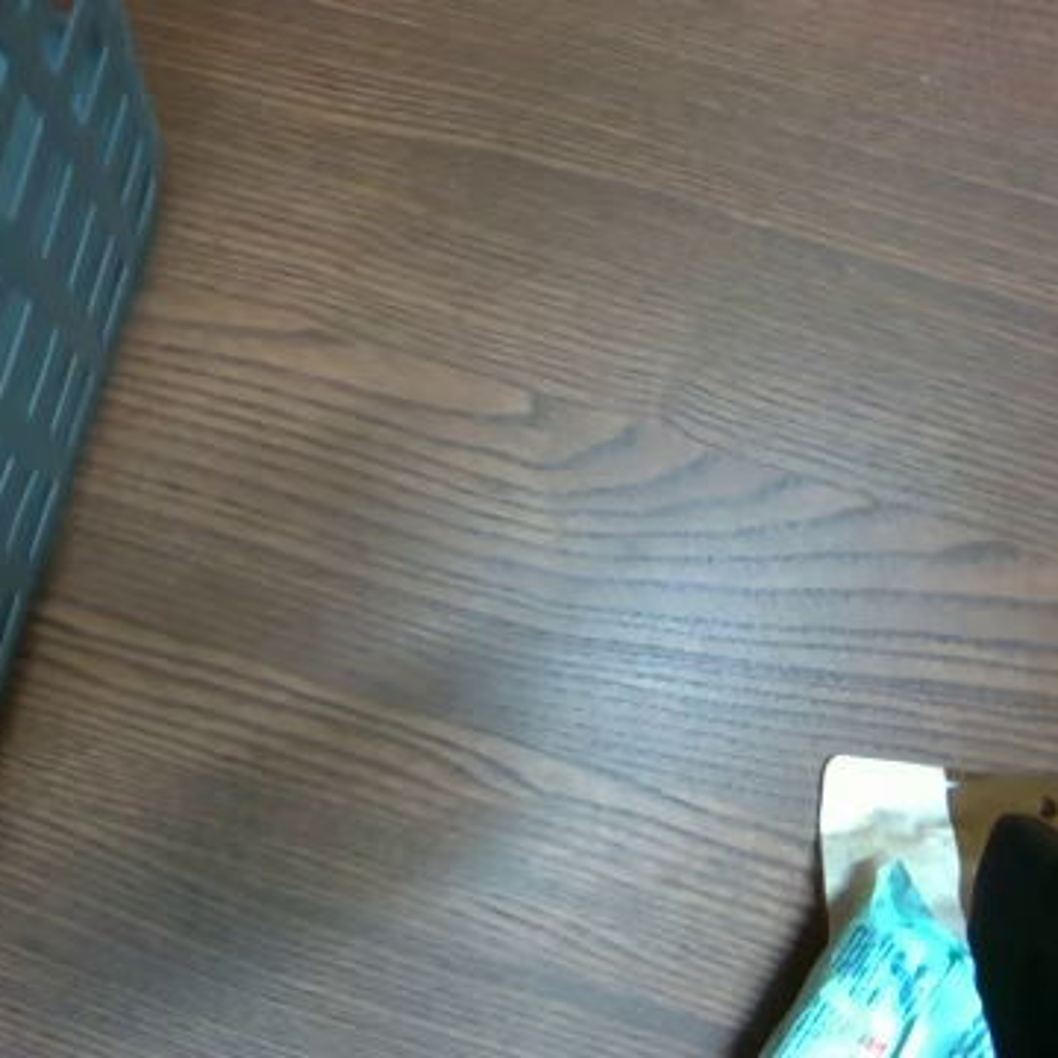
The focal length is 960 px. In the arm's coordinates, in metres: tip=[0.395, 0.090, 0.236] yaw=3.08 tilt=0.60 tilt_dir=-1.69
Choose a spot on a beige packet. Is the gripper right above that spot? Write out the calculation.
Beige packet: at (909, 812)
Where the gripper would land: (420, 729)
Error right in the picture: about 0.173 m
Error up in the picture: about -0.028 m
Picture right, in the arm's axes = (cos(yaw), sin(yaw)) = (cos(3.08), sin(3.08)) = (-0.998, 0.062)
Picture up, in the arm's axes = (-sin(yaw), cos(yaw)) = (-0.062, -0.998)
Move = error right * picture right + error up * picture up = 0.173 * (-0.998, 0.062) + (-0.028) * (-0.062, -0.998) = (-0.171, 0.039) m
Goal = tip + move = (0.395, 0.090) + (-0.171, 0.039) = (0.224, 0.129) m
Distance to move = sqrt((-0.171)^2 + 0.039^2) = 0.175 m
Lined up (within 0.02 m)? 0.175 >= 0.02, so no
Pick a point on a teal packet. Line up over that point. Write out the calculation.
Teal packet: at (891, 1003)
Where the gripper would land: (420, 729)
Error right in the picture: about 0.148 m
Error up in the picture: about -0.082 m
Picture right, in the arm's axes = (cos(yaw), sin(yaw)) = (cos(3.08), sin(3.08)) = (-0.998, 0.062)
Picture up, in the arm's axes = (-sin(yaw), cos(yaw)) = (-0.062, -0.998)
Move = error right * picture right + error up * picture up = 0.148 * (-0.998, 0.062) + (-0.082) * (-0.062, -0.998) = (-0.143, 0.091) m
Goal = tip + move = (0.395, 0.090) + (-0.143, 0.091) = (0.252, 0.181) m
Distance to move = sqrt((-0.143)^2 + 0.091^2) = 0.169 m
Lined up before moving (within 0.02 m)? 0.169 >= 0.02, so no
